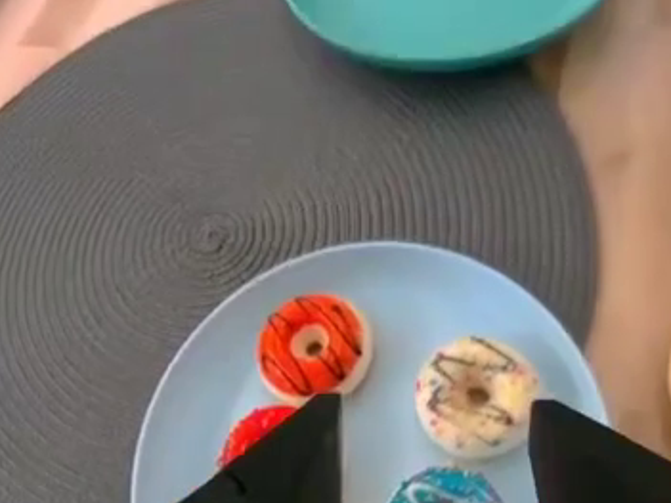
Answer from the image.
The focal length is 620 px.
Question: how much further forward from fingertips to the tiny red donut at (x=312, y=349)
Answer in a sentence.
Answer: To be level with the tiny red donut at (x=312, y=349), the gripper must still advance 14.2 cm.

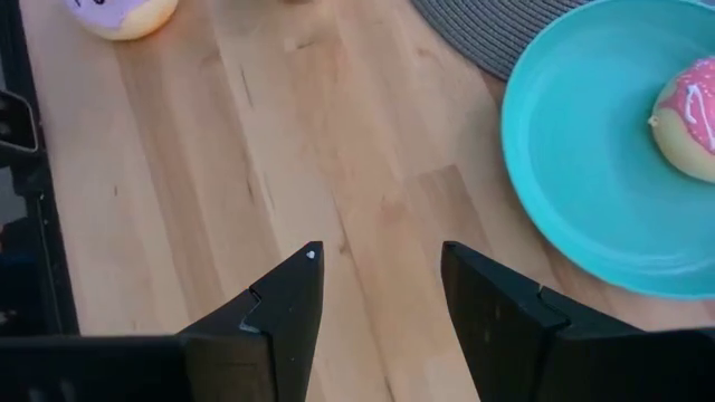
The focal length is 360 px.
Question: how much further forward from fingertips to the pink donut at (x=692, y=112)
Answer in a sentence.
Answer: To be level with the pink donut at (x=692, y=112), the gripper must still advance 12.8 cm.

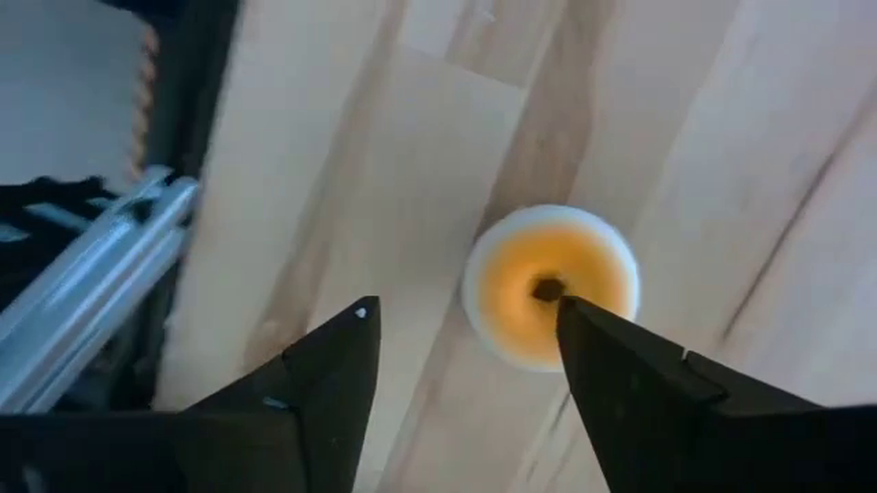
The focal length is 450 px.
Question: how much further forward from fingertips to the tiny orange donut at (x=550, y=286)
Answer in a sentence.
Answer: To be level with the tiny orange donut at (x=550, y=286), the gripper must still advance 2.7 cm.

